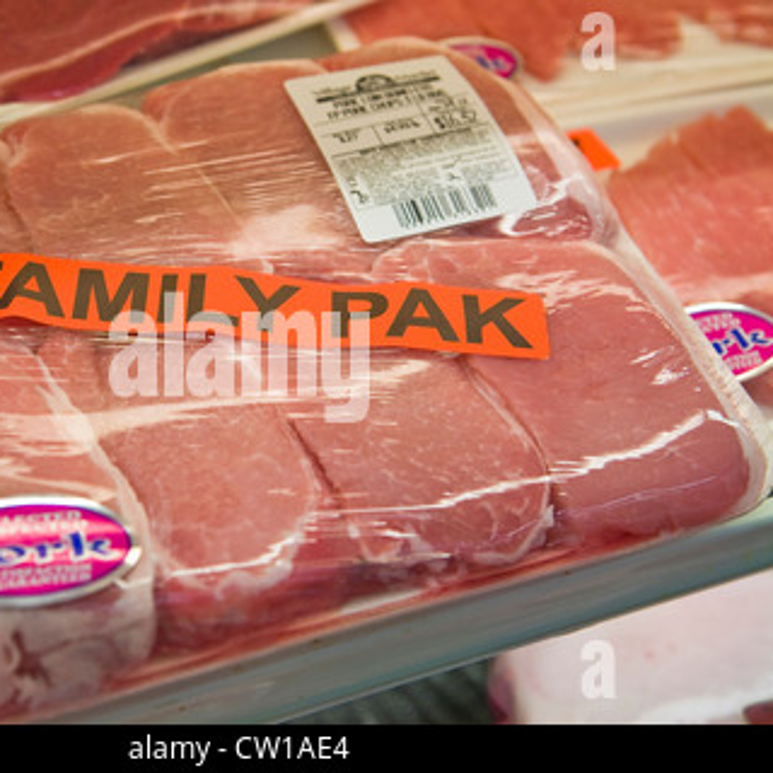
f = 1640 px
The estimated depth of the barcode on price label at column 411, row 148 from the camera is fifty-four centimetres.
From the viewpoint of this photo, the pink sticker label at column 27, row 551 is forty-four centimetres away.
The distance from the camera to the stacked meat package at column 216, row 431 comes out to forty-seven centimetres.
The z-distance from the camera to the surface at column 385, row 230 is fifty-two centimetres.
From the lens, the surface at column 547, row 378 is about forty-nine centimetres away.
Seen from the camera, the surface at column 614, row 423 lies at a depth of forty-eight centimetres.
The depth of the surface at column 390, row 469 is forty-seven centimetres.
